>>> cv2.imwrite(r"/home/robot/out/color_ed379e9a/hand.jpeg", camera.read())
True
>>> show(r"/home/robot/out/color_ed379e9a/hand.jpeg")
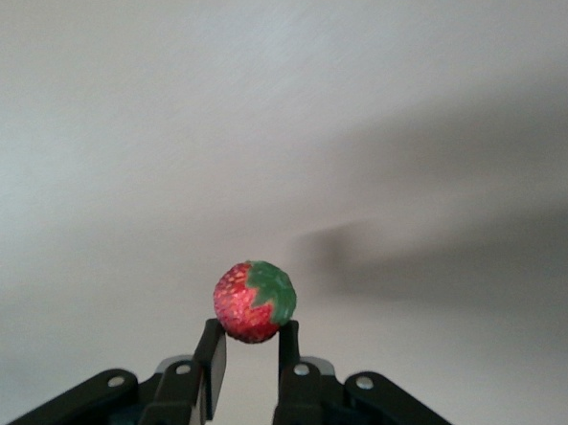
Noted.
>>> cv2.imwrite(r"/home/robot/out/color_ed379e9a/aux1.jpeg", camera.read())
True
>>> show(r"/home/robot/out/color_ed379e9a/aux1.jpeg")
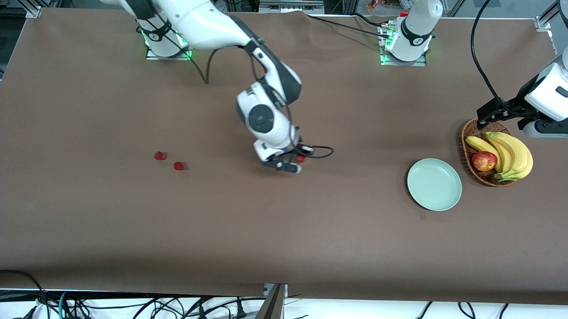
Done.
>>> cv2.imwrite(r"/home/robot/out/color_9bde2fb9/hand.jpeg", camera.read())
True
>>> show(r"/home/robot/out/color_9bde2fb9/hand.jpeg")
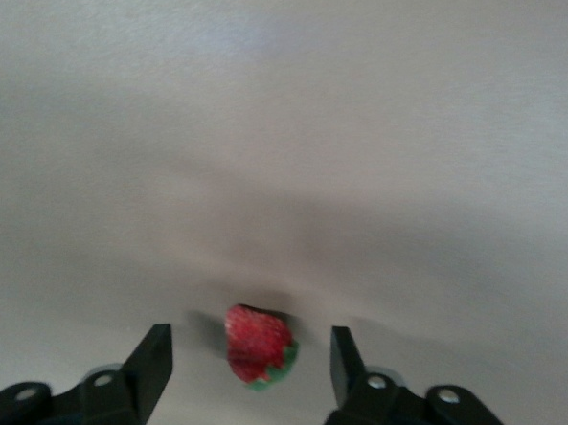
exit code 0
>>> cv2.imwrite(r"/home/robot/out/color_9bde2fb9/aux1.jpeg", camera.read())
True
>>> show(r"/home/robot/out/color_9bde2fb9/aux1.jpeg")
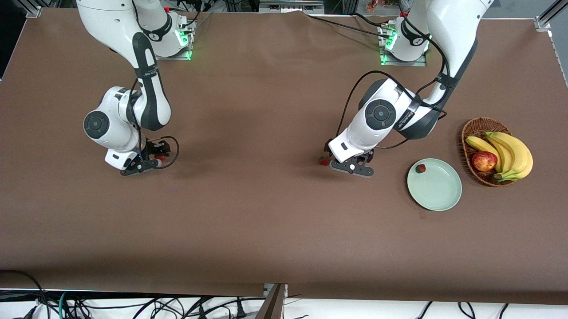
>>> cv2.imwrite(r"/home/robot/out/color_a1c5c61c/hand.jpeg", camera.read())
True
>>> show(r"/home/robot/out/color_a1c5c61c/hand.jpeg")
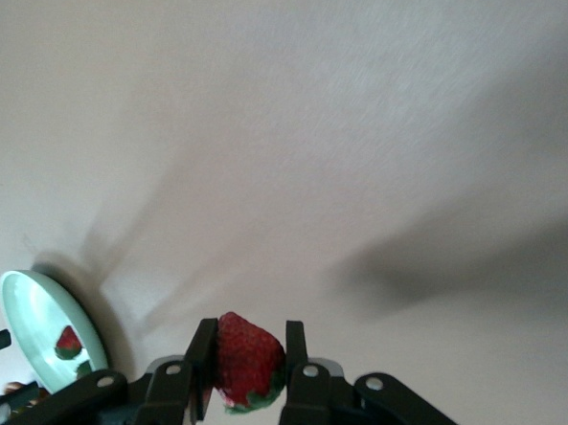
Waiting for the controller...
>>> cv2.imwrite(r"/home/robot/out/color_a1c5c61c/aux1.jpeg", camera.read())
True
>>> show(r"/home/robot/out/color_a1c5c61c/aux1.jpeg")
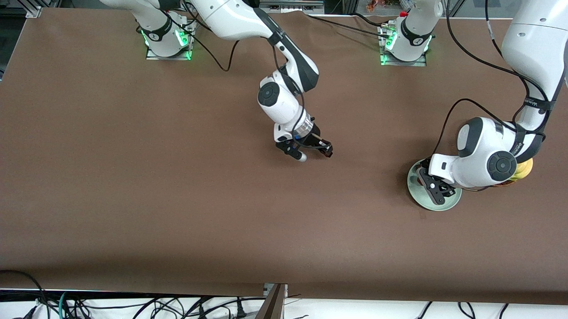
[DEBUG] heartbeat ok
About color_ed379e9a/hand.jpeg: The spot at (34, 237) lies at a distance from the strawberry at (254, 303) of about 23.6 cm.
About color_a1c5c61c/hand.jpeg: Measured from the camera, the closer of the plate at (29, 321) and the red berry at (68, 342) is the red berry.
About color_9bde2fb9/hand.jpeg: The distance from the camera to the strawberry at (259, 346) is 15.8 cm.
